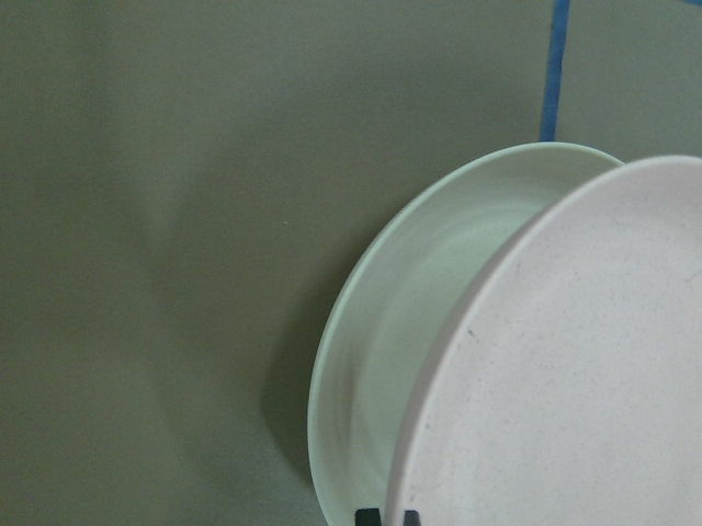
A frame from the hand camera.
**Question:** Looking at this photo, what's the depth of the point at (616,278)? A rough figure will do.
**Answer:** 0.19 m

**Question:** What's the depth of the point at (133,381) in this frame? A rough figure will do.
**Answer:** 0.20 m

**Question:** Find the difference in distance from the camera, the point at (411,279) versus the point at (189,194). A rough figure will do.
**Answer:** 0.03 m

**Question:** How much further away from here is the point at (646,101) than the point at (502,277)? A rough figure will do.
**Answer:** 0.12 m

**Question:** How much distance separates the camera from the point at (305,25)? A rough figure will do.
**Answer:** 0.20 m

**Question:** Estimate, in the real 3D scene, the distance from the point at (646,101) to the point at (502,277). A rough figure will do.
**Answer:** 0.19 m

